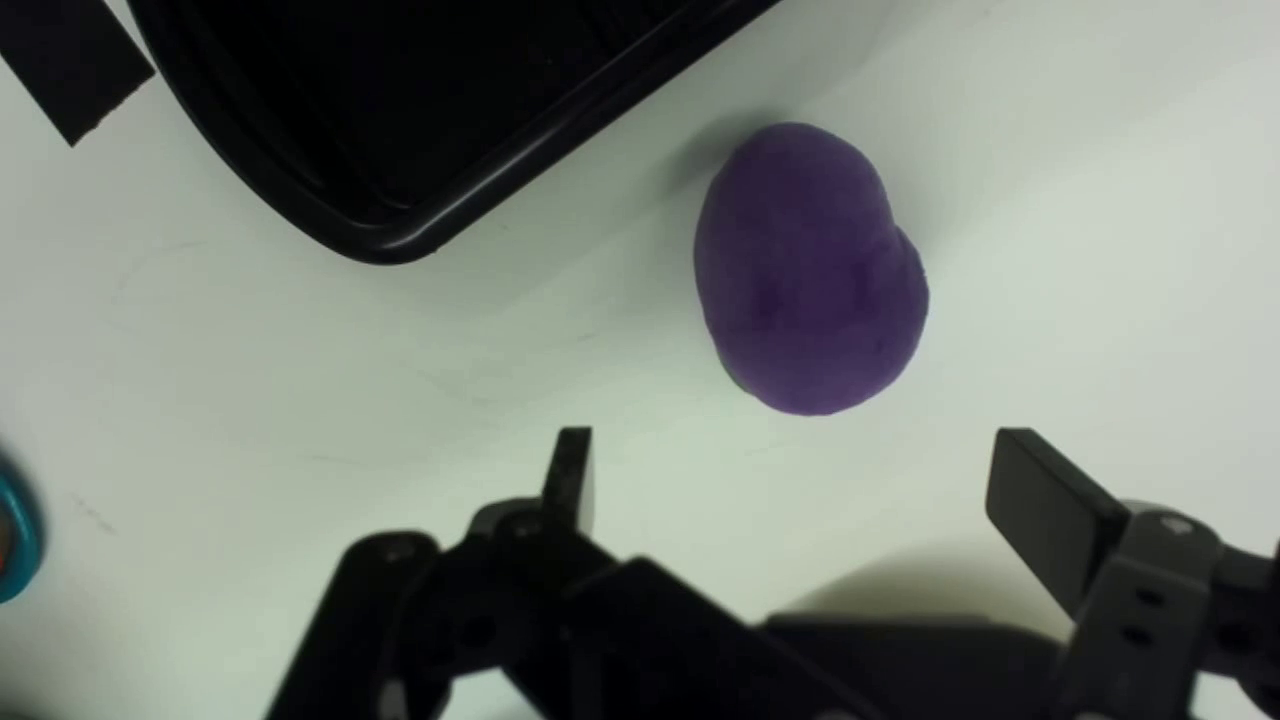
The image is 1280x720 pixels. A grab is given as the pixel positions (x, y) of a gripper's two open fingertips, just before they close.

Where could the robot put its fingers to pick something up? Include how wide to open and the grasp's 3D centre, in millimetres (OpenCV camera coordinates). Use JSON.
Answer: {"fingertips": [[670, 315], [943, 214]], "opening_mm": 87, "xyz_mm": [48, -30, 227]}

